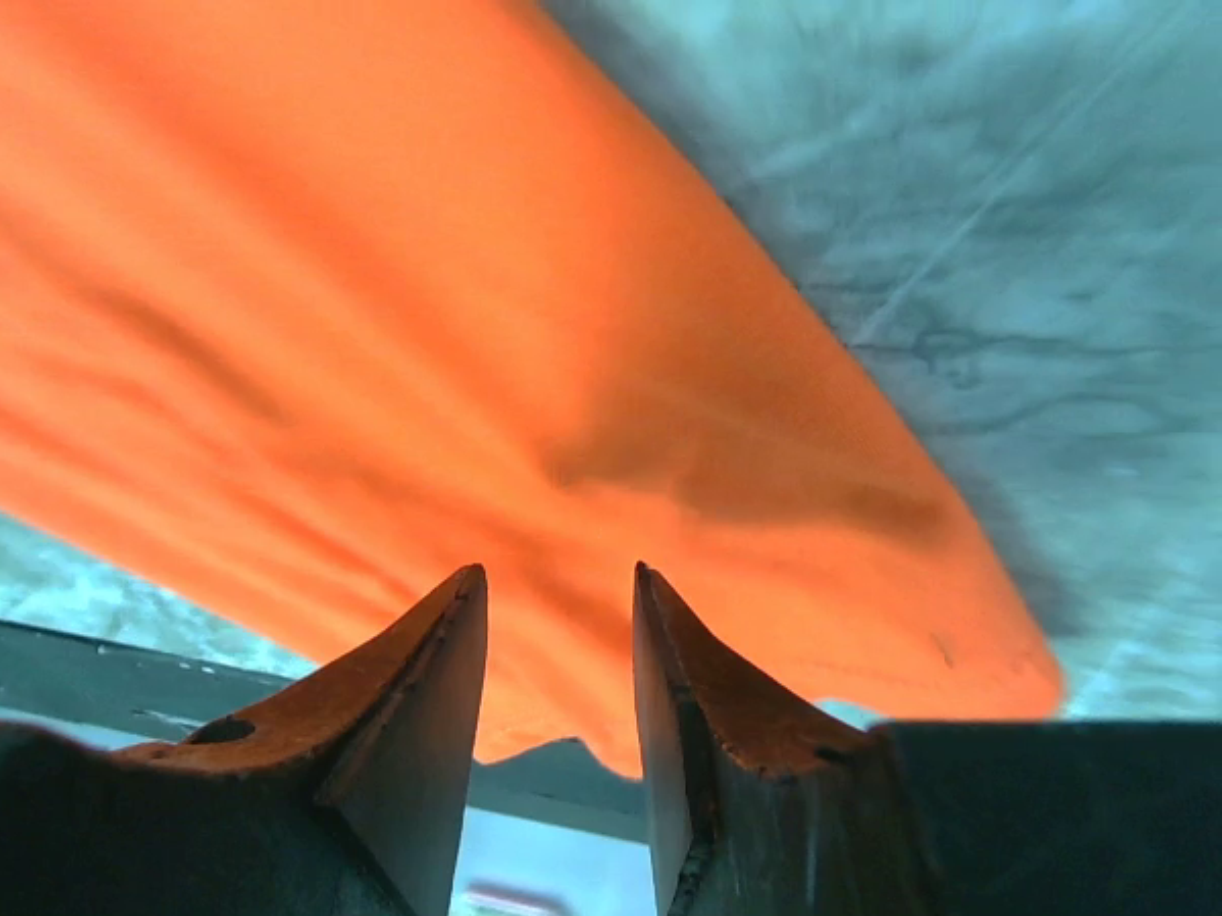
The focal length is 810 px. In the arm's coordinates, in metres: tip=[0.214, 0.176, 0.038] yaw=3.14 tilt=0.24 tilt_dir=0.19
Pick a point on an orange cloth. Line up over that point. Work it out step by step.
Orange cloth: pixel (321, 304)
Spot straight below the gripper: (583, 500)
Error right in the image ≈ -0.044 m
Error up in the image ≈ 0.043 m
Image right, in the arm's axes = (cos(yaw), sin(yaw)) = (cos(3.14), sin(3.14)) = (-1.000, 0.002)
Image up, in the arm's axes = (-sin(yaw), cos(yaw)) = (-0.002, -1.000)
Move = error right * image right + error up * image up = -0.044 * (-1.000, 0.002) + 0.043 * (-0.002, -1.000) = (0.044, -0.043) m
Goal = tip + move = (0.214, 0.176) + (0.044, -0.043) = (0.258, 0.133) m
Length of the move = sqrt(0.044^2 + (-0.043)^2) = 0.062 m
Already lined up (within 0.02 m)? 0.062 >= 0.02, so no
